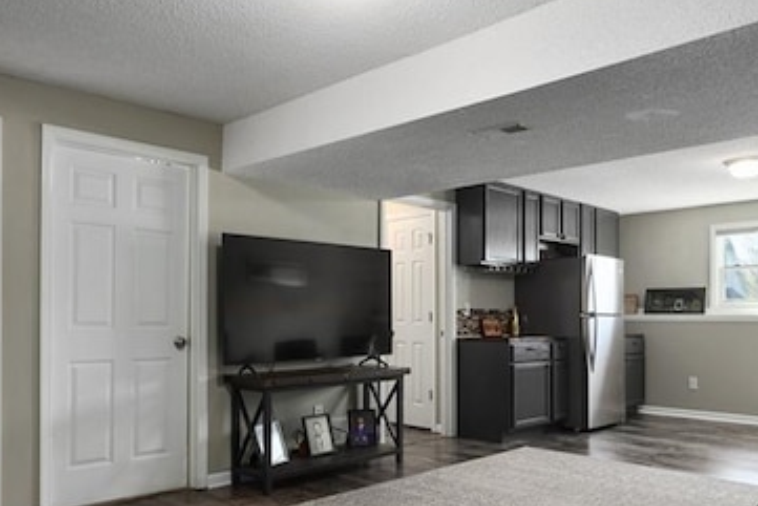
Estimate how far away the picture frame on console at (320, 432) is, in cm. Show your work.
Edge pixels: (315, 414), (322, 456)
True size ≈ 30.1 cm
Size in pixels = √((322 - 315)² + (456 - 414)²) = 43 px
Focal length ≈ 640 px
Depth = focal length · true size / size in pixels = 640 · 30.1 / 43 = 448.0 cm
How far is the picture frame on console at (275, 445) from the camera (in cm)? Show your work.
Edge pixels: (260, 419), (271, 465)
True size ≈ 31.6 cm
Size in pixels = √((271 - 260)² + (465 - 419)²) = 47 px
Depth = focal length · true size / size in pixels = 640 · 31.6 / 47 = 430.3 cm
